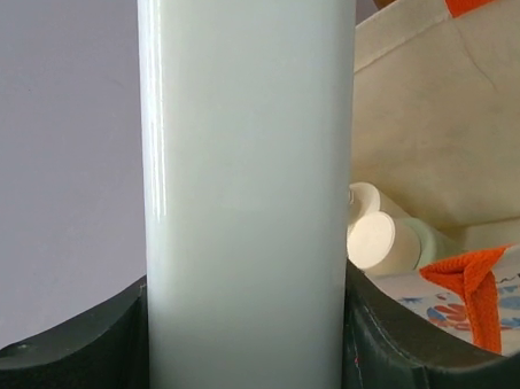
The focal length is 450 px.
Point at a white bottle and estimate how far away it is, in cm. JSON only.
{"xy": [247, 12], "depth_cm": 9.1}
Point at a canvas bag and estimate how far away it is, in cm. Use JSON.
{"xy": [497, 107], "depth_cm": 33.3}
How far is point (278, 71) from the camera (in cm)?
9.2
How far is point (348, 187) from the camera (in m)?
0.10
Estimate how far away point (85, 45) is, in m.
0.53
